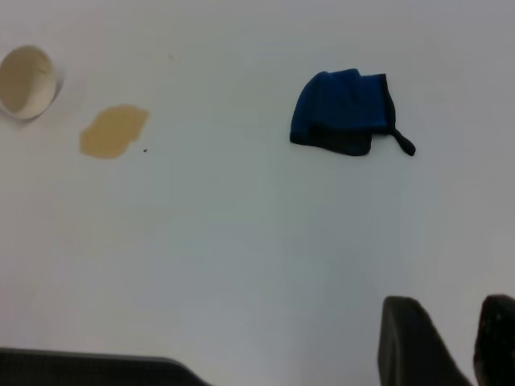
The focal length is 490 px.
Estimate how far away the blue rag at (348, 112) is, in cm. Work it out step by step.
True size ~ 12.6 cm
Opposite edges: (294, 112), (394, 112)
Size in the image = 394 - 294 = 100 px
Depth = focal length * true size / size in the image = 490 * 12.6 / 100 = 61.7 cm
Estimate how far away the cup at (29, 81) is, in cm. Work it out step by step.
True size ~ 9.3 cm
Opposite edges: (29, 45), (29, 119)
Size in the image = 119 - 45 = 74 px
Depth = focal length * true size / size in the image = 490 * 9.3 / 74 = 61.6 cm
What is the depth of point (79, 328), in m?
0.488
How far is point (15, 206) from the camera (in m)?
0.568
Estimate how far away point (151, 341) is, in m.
0.478
